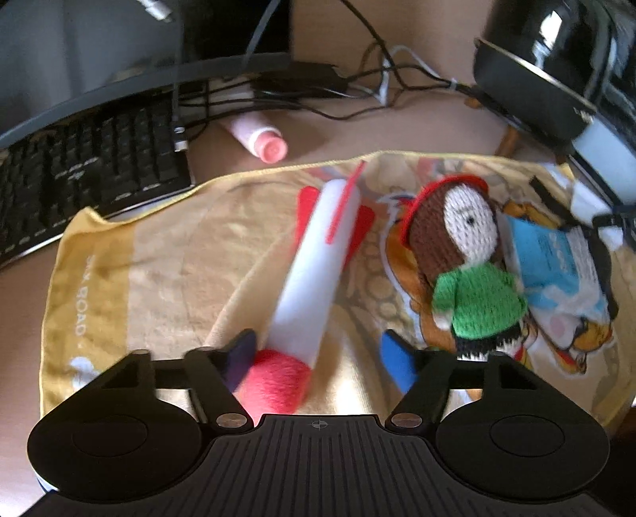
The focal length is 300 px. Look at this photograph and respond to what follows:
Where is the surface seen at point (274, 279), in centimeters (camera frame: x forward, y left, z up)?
(19.4, 2.8, -1.2)

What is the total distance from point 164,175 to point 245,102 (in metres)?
0.156

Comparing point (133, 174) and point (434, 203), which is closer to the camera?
point (434, 203)

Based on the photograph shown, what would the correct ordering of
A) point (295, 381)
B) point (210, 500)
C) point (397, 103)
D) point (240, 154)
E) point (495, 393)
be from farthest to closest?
point (397, 103), point (240, 154), point (295, 381), point (495, 393), point (210, 500)

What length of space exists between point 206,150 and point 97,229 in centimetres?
13.6

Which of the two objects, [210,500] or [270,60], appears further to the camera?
[270,60]

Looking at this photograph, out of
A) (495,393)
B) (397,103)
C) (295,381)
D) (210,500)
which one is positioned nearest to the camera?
(210,500)

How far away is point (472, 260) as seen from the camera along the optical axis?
169 mm

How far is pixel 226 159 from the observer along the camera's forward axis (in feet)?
0.884

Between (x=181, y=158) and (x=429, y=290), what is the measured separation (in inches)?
8.95

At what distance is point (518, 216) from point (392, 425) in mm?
296

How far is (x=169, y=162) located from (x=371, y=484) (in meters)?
0.257

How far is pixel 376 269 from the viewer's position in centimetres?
21.2

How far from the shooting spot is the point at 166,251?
20.3 centimetres

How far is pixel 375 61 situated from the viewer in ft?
1.223

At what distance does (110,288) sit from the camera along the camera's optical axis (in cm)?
17.9

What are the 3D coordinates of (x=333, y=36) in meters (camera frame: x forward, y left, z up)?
(0.334, -0.021, 0.319)

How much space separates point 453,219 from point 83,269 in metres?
0.271

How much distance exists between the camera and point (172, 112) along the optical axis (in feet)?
0.776

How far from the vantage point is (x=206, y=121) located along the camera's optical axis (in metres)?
0.300

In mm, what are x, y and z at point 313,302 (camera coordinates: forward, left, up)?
(164, 2, -22)

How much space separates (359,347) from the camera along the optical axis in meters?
0.176

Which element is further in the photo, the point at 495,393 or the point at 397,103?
the point at 397,103
